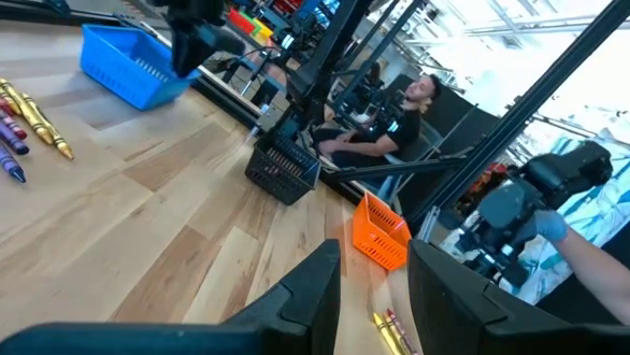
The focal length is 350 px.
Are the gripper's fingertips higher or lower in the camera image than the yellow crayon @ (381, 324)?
higher
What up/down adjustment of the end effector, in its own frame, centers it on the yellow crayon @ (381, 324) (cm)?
down by 26.7 centimetres
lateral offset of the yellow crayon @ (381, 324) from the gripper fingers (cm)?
right by 3.5 centimetres
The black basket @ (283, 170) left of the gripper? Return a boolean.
true
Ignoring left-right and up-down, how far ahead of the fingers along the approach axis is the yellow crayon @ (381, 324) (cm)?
approximately 28.6 centimetres
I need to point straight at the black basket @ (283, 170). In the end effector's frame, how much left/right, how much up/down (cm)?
left by 10.8 centimetres, down by 8.8 centimetres
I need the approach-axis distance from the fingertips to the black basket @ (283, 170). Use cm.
approximately 41.2 centimetres
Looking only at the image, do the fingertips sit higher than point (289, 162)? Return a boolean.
false
